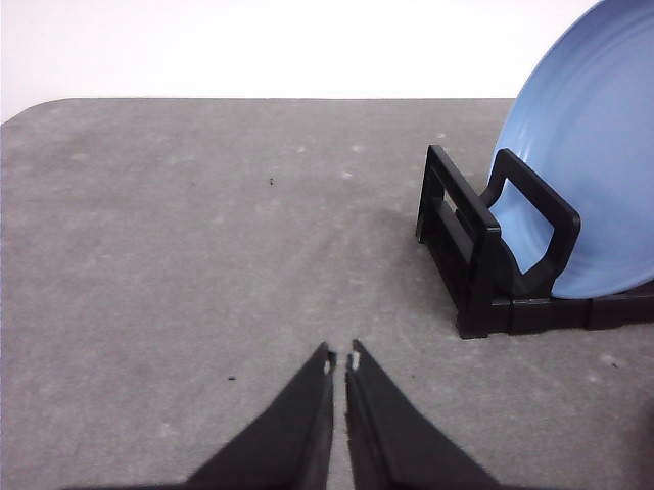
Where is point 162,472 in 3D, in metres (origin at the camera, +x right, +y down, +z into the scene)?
(-0.081, 0.104, 0.213)

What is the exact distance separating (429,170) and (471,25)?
41.5 cm

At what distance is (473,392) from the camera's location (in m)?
0.253

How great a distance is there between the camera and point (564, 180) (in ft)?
1.101

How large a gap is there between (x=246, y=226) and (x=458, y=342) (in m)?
0.200

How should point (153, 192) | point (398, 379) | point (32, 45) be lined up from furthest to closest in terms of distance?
point (32, 45) > point (153, 192) > point (398, 379)

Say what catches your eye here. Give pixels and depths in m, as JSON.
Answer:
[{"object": "black rack", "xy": [491, 260], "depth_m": 0.259}]

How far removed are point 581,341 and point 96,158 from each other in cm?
48.8

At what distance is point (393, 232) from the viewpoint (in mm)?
388

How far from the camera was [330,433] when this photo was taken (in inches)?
4.22

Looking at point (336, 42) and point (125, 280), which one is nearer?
point (125, 280)

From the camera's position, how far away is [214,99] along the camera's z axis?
2.245ft

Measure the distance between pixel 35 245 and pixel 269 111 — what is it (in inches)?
14.25

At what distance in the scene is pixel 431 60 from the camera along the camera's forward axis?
67.8cm

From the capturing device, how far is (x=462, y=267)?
291 millimetres

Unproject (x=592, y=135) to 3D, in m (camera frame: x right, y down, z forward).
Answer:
(0.175, -0.076, 0.325)

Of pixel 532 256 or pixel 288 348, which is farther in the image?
pixel 532 256

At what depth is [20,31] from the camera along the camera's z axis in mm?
634
